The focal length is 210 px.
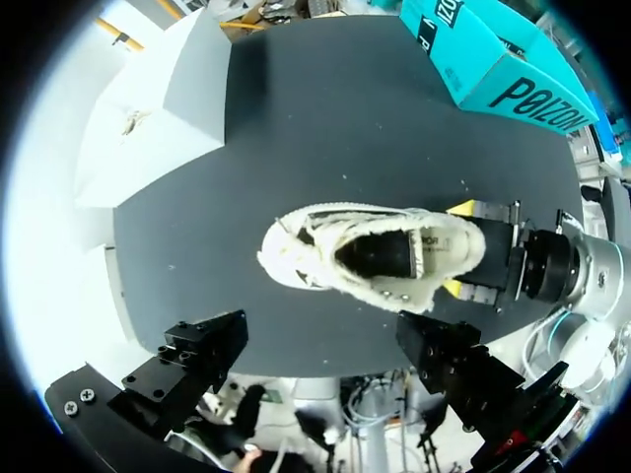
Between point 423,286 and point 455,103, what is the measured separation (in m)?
0.29

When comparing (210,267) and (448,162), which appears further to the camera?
(210,267)

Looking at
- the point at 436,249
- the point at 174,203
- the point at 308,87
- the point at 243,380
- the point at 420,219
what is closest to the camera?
the point at 420,219

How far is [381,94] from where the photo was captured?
9.52 inches

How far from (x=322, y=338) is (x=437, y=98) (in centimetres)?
40.3

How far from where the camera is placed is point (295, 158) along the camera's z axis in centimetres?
26.3

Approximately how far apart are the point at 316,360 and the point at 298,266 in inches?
6.66

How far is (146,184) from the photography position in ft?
0.95

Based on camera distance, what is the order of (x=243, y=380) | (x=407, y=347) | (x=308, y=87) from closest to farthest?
(x=407, y=347) → (x=308, y=87) → (x=243, y=380)

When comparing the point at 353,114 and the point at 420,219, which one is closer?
the point at 420,219

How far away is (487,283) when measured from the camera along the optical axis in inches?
9.29

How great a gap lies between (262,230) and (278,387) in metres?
1.29

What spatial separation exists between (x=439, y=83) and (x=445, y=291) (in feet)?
1.08

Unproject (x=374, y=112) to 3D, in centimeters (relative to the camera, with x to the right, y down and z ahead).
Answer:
(7.4, -18.1, 24.6)

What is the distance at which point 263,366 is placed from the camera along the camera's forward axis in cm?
28.8

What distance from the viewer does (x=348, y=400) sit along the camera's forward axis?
0.80 meters

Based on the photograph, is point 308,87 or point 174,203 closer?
point 308,87

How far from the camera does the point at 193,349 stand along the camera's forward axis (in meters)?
0.06

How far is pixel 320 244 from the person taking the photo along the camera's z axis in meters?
0.19

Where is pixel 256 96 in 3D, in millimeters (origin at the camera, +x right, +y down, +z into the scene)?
(-103, -234, 263)

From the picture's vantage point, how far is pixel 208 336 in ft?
0.23

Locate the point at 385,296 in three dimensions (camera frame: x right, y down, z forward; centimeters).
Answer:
(5.6, 4.7, 17.0)

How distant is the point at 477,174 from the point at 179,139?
0.42 m
